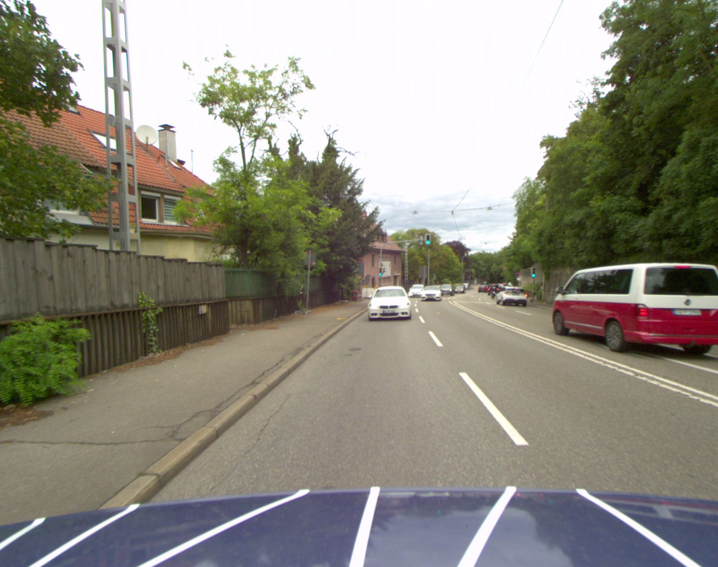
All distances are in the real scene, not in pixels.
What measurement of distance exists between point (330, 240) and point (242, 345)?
13.7m

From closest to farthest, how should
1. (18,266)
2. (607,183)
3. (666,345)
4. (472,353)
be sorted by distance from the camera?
(18,266)
(666,345)
(472,353)
(607,183)

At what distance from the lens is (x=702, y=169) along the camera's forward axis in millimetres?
12564

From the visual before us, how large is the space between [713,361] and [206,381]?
835 centimetres

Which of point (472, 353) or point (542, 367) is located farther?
point (472, 353)

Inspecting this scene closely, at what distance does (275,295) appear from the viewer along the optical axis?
645 inches

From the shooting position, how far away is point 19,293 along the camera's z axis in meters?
5.16

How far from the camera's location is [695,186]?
12512 millimetres

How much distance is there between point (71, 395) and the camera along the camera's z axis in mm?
5186

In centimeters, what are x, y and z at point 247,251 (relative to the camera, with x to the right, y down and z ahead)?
(-401, -115, 1479)

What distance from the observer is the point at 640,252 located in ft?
59.9

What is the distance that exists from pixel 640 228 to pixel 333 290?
18218 millimetres

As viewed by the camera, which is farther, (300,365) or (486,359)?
(486,359)

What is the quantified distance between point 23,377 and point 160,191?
1448cm

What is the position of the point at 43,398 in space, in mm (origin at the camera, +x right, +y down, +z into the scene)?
(-3556, 1306, 4696)

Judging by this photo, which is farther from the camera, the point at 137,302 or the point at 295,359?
the point at 295,359

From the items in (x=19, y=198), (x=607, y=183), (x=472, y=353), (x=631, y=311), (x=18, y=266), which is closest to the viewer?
(x=18, y=266)

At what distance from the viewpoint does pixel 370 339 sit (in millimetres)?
12117

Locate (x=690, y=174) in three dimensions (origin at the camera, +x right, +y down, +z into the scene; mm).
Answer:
(10725, -3500, 12525)

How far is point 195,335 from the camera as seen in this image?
31.5 feet

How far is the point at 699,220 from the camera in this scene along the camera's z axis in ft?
40.4

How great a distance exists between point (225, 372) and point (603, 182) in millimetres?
20036

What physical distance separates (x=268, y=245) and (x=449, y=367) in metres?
8.08
